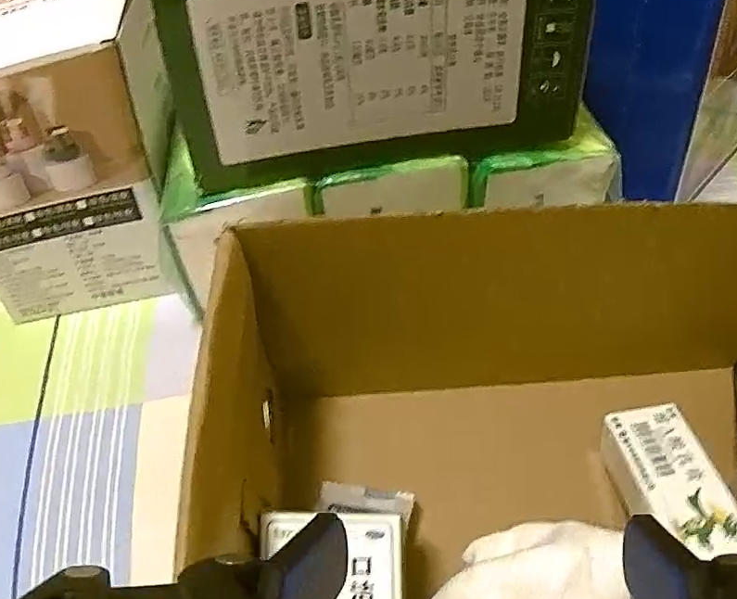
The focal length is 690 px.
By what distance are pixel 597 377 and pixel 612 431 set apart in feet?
0.186

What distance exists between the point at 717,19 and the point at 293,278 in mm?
270

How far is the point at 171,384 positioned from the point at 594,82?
322mm

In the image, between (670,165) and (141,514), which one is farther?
(670,165)

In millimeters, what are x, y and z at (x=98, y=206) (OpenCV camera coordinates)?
(-160, -56, 383)

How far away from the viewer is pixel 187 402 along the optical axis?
1.281 ft

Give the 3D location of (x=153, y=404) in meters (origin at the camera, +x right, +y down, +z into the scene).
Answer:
(-0.128, 0.059, 0.391)

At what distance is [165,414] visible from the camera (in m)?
0.386

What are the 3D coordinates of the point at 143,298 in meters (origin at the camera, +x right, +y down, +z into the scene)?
(-0.151, -0.003, 0.444)

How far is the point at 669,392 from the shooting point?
1.184ft

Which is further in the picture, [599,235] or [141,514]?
[141,514]

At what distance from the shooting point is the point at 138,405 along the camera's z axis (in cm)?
39.1

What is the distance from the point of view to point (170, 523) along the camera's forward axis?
1.118ft

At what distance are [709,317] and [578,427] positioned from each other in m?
0.092

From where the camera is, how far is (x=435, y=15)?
0.298 meters

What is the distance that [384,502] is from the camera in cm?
31.2

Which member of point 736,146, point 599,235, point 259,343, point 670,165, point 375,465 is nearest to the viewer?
point 599,235

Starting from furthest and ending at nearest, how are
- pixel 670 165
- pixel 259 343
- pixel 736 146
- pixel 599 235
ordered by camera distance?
pixel 736 146, pixel 670 165, pixel 259 343, pixel 599 235

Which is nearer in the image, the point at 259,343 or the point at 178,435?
the point at 259,343

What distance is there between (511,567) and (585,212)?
15.3cm

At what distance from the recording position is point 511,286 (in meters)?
0.313

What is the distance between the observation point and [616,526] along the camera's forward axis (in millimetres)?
314

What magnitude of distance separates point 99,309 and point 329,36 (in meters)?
0.249
